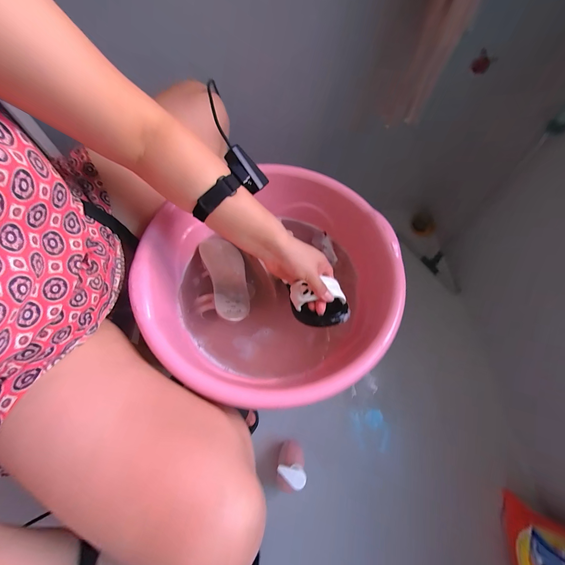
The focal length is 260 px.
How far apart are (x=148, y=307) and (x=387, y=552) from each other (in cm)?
112.1

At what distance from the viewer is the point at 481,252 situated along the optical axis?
2.950ft

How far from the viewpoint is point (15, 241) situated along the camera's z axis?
25.5cm

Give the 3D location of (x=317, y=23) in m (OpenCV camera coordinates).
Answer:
(0.096, -0.697, 0.695)

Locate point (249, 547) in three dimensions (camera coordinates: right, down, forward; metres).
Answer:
(-0.031, 0.247, 0.238)

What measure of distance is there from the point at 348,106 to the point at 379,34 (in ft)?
1.121

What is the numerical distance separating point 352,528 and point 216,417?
3.399 feet

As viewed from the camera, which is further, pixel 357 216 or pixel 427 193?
pixel 427 193

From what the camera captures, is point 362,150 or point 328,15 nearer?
point 328,15

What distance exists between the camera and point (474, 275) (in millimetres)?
905

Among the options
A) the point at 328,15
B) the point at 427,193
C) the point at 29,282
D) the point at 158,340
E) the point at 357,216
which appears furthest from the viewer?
the point at 427,193

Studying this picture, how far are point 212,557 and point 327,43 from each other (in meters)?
1.084

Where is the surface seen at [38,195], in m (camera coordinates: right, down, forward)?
(-0.246, -0.088, 0.257)

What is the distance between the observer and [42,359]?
0.302 metres

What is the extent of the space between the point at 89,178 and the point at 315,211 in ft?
1.396

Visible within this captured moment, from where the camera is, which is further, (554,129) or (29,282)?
(554,129)

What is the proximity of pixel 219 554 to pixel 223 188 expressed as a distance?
37.9cm

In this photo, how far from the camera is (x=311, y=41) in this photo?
758mm

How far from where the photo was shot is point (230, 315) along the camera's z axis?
494 millimetres

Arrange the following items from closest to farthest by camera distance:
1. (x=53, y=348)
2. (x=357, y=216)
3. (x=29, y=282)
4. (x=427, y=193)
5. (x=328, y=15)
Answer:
1. (x=29, y=282)
2. (x=53, y=348)
3. (x=357, y=216)
4. (x=328, y=15)
5. (x=427, y=193)

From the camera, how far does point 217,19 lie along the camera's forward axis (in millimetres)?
806

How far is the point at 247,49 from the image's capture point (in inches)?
34.64

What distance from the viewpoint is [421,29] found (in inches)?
22.77
